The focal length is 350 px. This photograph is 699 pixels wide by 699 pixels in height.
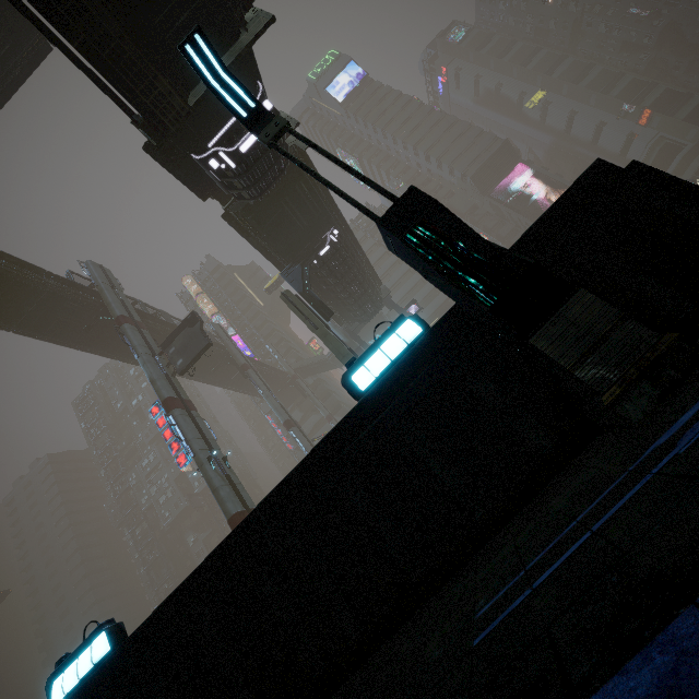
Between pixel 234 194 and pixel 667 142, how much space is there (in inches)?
3285

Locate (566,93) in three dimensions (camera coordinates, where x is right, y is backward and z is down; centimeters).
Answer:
(4381, -7062, -5175)

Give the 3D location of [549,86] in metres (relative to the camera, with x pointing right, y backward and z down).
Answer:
(41.40, -72.19, -54.25)

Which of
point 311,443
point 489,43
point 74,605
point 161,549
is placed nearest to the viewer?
point 311,443

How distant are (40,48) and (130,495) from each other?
80.8 m

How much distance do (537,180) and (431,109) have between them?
24689 mm

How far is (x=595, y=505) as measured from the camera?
199 centimetres

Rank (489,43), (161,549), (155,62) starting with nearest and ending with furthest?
(155,62)
(161,549)
(489,43)

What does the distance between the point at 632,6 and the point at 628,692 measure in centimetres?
10808

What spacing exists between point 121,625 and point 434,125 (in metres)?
80.0

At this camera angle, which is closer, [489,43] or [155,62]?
[155,62]

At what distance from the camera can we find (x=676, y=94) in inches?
2419

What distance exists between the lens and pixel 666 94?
62.0 meters

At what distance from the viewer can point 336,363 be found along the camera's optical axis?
2312 inches

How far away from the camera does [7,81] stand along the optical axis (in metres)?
18.6

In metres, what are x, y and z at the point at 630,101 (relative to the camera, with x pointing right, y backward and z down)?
(51.45, -63.94, -45.46)

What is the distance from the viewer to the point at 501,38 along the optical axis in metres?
77.8

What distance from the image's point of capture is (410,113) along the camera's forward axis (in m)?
69.5

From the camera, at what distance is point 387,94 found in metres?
73.1

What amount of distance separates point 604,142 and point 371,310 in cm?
7133

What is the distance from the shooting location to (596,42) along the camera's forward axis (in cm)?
7469

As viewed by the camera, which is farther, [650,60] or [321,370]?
[650,60]

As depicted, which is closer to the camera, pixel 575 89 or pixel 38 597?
pixel 575 89
